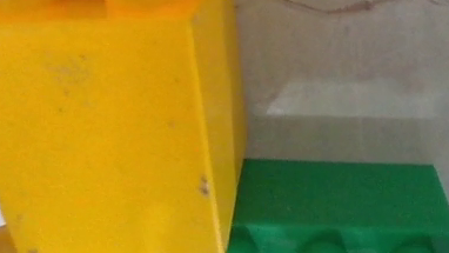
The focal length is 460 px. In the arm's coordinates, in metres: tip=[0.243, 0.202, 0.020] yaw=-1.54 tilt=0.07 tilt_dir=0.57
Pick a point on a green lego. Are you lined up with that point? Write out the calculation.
Green lego: pixel (342, 252)
Where the gripper would land: (285, 233)
Error right in the image: about 0.010 m
Error up in the image: about 0.008 m, after correcting for the viewing angle (in raw pixels, the point is below the landing spot)
Image right, in the arm's axes = (cos(yaw), sin(yaw)) = (cos(-1.54), sin(-1.54)) = (0.031, -1.000)
Image up, in the arm's axes = (-sin(yaw), cos(yaw)) = (1.000, 0.031)
Move = error right * image right + error up * image up = 0.010 * (0.031, -1.000) + 0.008 * (1.000, 0.031) = (0.008, -0.010) m
Goal = tip + move = (0.243, 0.202) + (0.008, -0.010) = (0.251, 0.192) m
Distance to move = sqrt(0.008^2 + (-0.010)^2) = 0.013 m
Lined up (within 0.02 m)? 0.013 < 0.02, so yes
